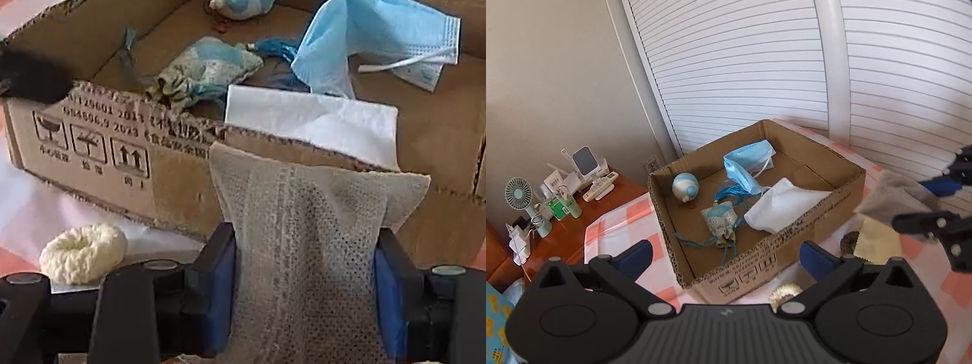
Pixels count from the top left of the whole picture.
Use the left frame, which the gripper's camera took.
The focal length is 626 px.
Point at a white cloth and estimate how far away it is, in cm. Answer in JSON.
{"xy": [311, 121], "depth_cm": 35.0}
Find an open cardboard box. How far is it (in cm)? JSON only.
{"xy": [93, 137], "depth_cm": 28.7}
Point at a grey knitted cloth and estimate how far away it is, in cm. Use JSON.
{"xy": [302, 259], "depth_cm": 13.4}
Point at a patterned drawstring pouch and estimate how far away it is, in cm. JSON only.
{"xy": [206, 66], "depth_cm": 36.6}
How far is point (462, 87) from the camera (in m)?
0.425
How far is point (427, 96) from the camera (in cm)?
40.8
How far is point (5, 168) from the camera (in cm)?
33.0
